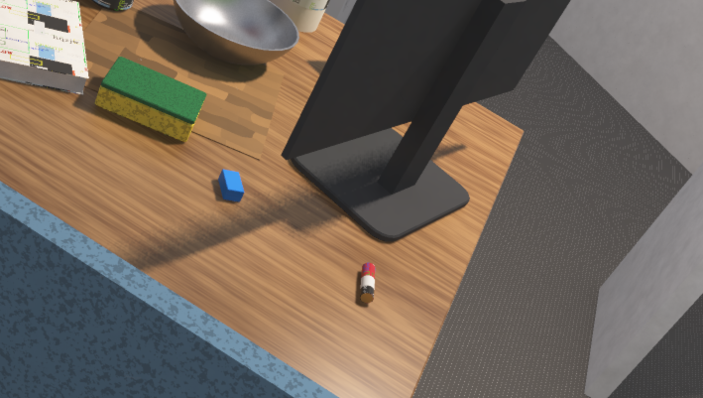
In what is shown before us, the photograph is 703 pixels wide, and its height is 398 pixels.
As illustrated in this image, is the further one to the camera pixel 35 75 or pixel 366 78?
pixel 35 75

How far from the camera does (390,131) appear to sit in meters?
1.19

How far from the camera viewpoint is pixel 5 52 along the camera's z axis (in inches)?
36.00

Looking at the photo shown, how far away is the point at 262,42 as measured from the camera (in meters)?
1.22

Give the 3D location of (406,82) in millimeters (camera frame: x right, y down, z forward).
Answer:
(59, -125, 934)

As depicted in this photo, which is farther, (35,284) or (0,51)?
(0,51)

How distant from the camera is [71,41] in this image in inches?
38.92

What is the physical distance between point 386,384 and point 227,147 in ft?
1.14

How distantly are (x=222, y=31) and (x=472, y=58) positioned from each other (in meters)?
0.41

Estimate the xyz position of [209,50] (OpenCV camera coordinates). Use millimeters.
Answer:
(-183, -192, 1117)

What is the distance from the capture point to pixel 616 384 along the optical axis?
234.9 cm

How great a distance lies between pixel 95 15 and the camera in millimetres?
1105

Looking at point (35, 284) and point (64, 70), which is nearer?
point (35, 284)

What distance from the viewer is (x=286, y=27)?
1216 millimetres

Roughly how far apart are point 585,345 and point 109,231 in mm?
2041

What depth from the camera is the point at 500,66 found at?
44.60 inches

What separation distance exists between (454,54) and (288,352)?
39.1 cm

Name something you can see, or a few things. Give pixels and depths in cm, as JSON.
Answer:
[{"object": "bowl", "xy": [232, 21], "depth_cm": 123.0}, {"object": "battery", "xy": [367, 283], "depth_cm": 89.5}, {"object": "block", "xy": [231, 186], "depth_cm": 92.0}, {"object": "sponge", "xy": [151, 98], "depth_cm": 94.8}]
